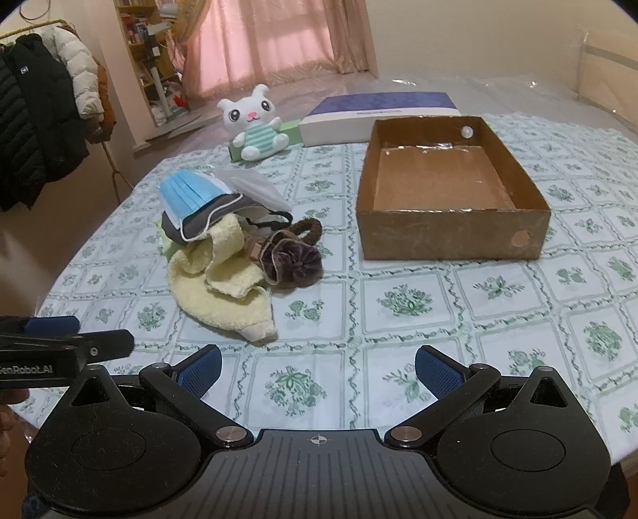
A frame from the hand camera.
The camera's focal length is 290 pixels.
Is the spot at (477, 79) or is the spot at (538, 260) the farther one from the camera?
the spot at (477, 79)

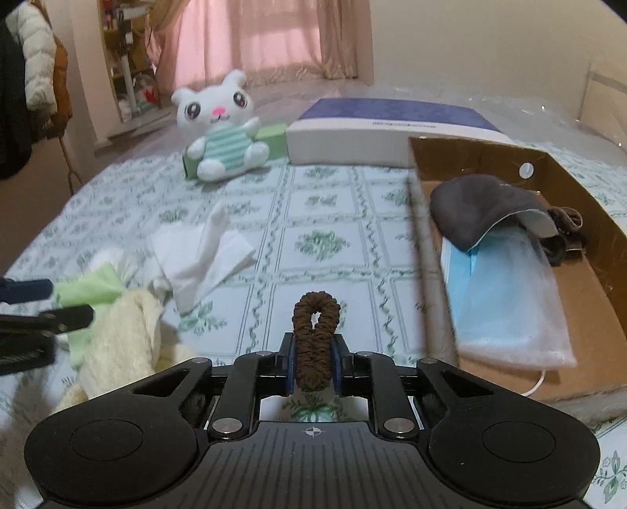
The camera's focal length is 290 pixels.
Is the spot at (236, 267) or is the spot at (115, 77) the farther one from the camera?
the spot at (115, 77)

